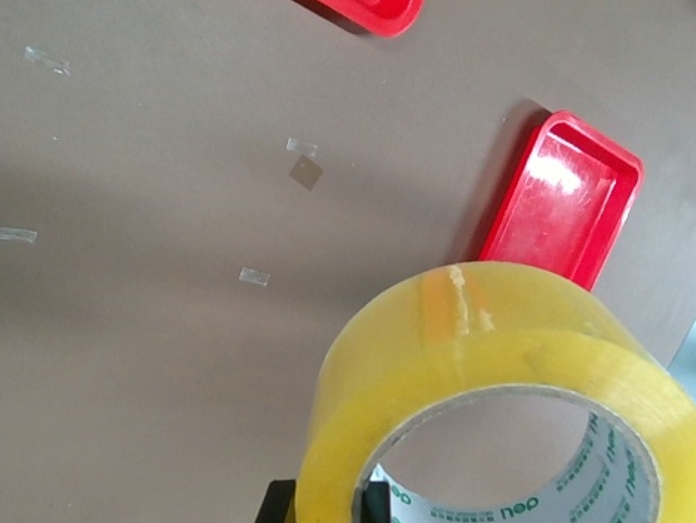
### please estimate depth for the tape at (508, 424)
94.6 centimetres

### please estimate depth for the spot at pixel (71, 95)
42.8 centimetres

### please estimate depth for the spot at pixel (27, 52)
40.4 centimetres

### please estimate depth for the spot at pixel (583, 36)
70.2 centimetres

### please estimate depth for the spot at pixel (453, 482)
92.0 centimetres

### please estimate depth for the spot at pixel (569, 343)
11.8 centimetres

